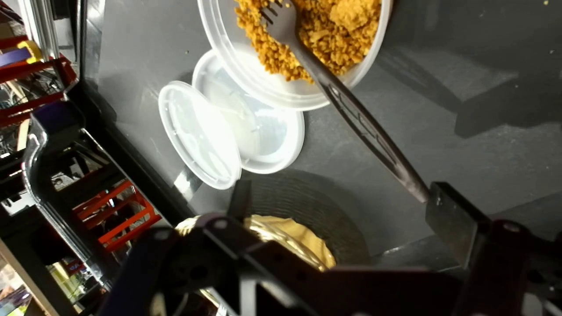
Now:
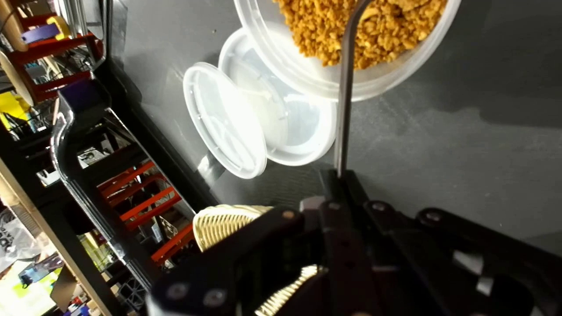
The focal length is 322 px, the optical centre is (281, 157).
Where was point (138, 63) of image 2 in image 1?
[112, 84]
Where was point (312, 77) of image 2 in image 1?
[277, 91]
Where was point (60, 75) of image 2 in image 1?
[25, 99]
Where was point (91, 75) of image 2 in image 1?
[65, 96]
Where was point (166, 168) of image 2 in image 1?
[143, 186]
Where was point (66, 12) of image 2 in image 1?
[38, 37]
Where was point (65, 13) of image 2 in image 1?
[37, 38]
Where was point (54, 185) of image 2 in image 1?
[20, 214]
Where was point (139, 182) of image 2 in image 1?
[112, 206]
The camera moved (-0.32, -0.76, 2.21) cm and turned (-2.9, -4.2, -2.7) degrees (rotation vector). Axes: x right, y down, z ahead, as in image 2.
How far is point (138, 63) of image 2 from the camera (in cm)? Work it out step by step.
Same point in image 1: (112, 84)
Lens distortion: small
Without the rotation = (112, 84) rotated by (2.9, 4.2, 2.7) degrees = (143, 62)
Disparity in x = 143 − 138 = 5 px, too small to triangulate
Estimated depth ≈ 38.7 cm
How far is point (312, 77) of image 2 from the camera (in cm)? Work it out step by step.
Same point in image 1: (277, 91)
Lens distortion: small
Without the rotation = (277, 91) rotated by (2.9, 4.2, 2.7) degrees = (304, 74)
Disparity in x = 304 − 312 = -8 px, too small to triangulate
Estimated depth ≈ 19.1 cm
